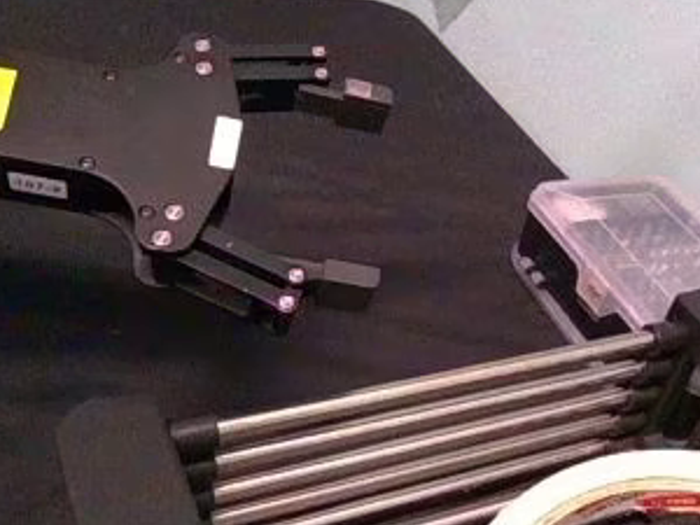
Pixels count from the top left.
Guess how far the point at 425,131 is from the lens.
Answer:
0.640 meters
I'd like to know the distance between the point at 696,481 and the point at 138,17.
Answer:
0.640 meters
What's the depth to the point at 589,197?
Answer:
0.487 meters
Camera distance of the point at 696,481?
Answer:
0.179 meters
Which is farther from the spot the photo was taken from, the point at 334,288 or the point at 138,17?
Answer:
the point at 138,17
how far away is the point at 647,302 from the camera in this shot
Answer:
0.416 meters
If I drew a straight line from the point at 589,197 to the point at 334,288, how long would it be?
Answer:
0.235 meters
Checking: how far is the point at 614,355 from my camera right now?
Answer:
0.350 meters
